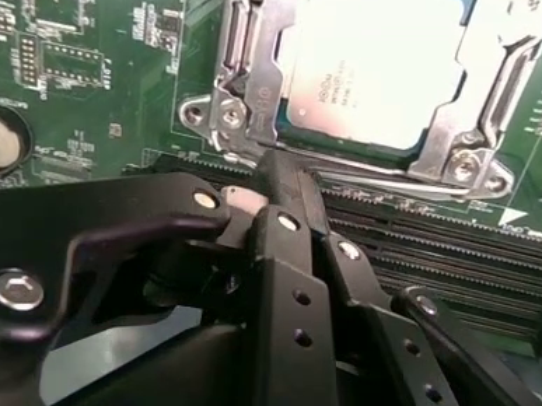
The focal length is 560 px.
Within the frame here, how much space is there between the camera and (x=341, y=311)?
110 millimetres

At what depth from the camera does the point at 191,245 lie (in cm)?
10.8

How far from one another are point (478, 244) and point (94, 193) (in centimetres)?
13.0

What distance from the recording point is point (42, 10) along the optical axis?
165 mm

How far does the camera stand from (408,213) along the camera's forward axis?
18.1 centimetres

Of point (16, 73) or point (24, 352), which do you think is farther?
point (16, 73)

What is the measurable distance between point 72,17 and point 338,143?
0.09m

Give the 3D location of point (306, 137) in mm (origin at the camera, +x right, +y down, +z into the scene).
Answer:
(10, -19, 168)

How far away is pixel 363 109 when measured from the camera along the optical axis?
15.9cm

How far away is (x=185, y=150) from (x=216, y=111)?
2.0 centimetres

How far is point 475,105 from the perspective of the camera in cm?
15.6

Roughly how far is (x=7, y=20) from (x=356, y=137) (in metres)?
0.11

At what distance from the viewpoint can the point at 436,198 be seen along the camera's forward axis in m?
0.18

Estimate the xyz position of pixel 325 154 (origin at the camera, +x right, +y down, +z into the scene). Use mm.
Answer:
(16, -15, 170)

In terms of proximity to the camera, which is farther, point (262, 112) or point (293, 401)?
point (262, 112)

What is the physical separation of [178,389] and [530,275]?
145mm

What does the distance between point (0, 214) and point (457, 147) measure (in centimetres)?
12.6

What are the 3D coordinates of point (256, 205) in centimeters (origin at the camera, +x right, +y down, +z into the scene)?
(-0.4, 0.1, 13.4)

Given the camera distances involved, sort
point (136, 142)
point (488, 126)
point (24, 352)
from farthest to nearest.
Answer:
point (136, 142) > point (488, 126) > point (24, 352)

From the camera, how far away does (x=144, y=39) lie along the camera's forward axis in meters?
0.17

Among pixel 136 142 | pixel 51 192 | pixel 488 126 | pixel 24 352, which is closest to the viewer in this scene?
pixel 24 352

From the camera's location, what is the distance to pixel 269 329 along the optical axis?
0.08 metres

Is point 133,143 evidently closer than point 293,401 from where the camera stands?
No
